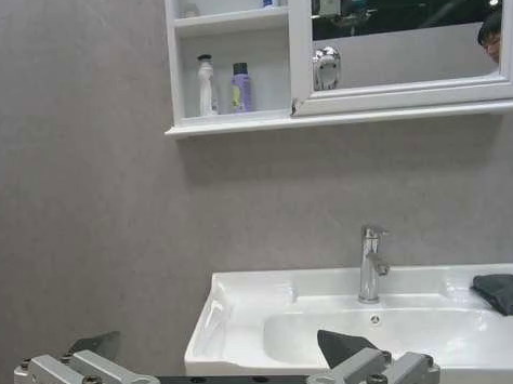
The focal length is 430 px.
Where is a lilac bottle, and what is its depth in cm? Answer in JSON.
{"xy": [242, 101], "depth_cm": 96.8}
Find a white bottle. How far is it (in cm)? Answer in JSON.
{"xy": [209, 94], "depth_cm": 97.3}
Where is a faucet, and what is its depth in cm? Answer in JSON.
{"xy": [375, 267], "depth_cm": 94.8}
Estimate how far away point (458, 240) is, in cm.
103.4
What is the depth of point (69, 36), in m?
1.048
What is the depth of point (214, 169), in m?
1.063
